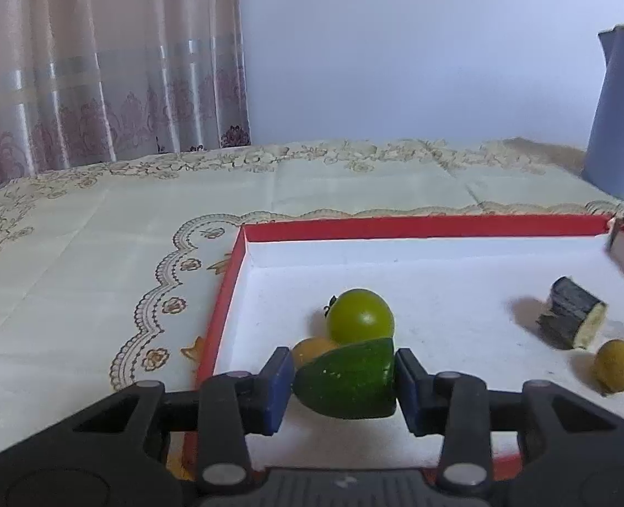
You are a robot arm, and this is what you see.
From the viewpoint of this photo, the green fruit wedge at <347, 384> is 5.3 inches away.
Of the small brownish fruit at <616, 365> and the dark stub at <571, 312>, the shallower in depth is the small brownish fruit.
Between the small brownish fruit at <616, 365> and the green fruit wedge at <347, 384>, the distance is 6.1 inches.
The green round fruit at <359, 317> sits 8.2 inches from the camera.
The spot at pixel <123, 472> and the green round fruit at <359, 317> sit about 6.3 inches from each other.
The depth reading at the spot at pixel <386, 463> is 6.4 inches.
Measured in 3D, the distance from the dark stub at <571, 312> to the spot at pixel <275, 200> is 11.5 inches.
